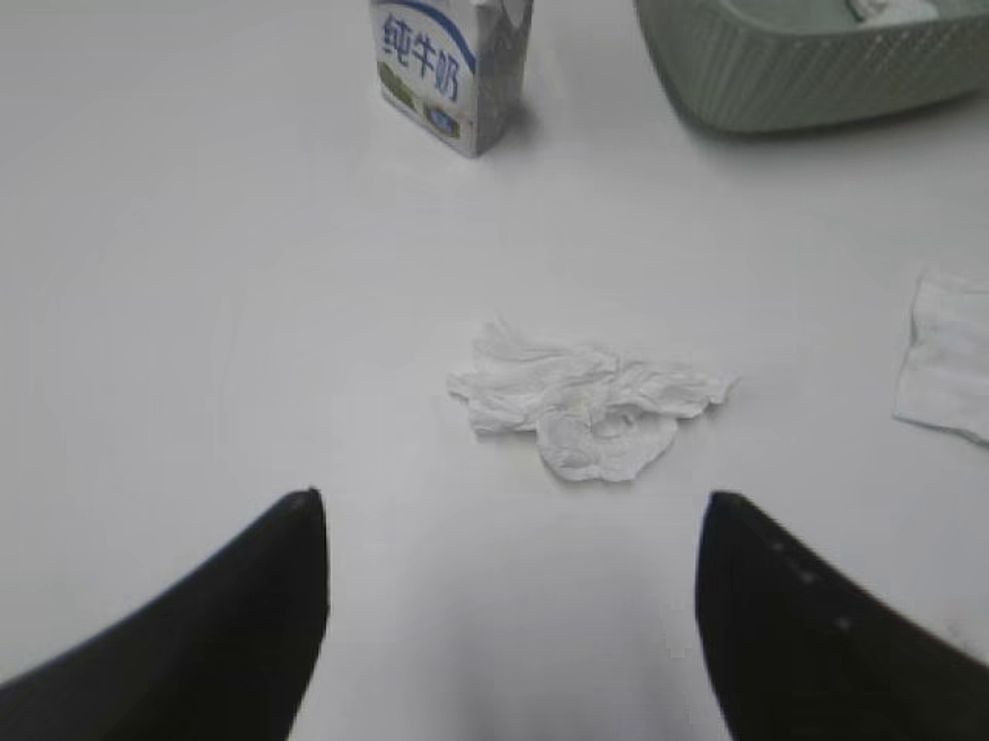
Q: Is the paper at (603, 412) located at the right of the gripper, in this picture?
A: Yes.
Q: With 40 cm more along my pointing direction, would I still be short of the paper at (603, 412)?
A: No.
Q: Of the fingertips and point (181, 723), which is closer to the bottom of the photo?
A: Point (181, 723).
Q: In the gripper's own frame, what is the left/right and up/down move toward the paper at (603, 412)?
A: Right 4.2 cm, down 6.8 cm.
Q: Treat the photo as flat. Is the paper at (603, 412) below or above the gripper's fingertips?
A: Above.
